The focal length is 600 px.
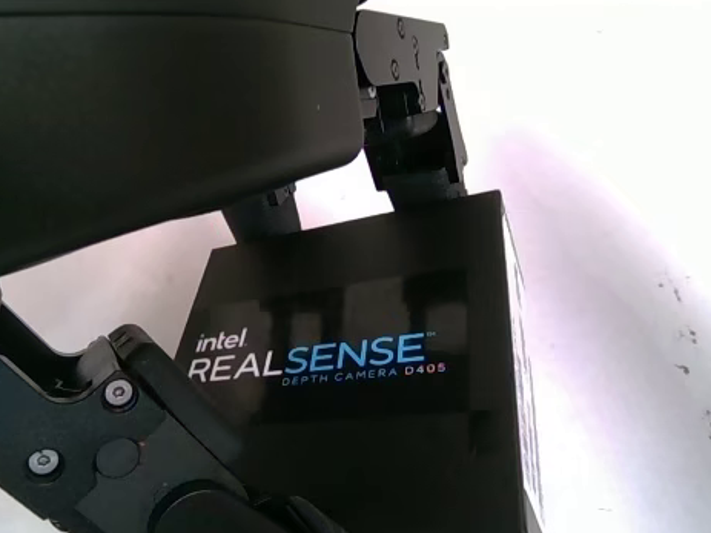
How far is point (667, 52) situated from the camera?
1.196 ft

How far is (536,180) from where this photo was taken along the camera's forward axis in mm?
301

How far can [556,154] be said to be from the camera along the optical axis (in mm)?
312

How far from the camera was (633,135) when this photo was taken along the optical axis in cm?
32.3

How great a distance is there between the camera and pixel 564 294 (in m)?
0.265

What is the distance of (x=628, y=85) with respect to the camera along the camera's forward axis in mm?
346

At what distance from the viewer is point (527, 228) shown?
285 millimetres

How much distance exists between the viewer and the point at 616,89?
34.3 centimetres

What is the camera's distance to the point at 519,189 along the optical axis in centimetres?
29.7
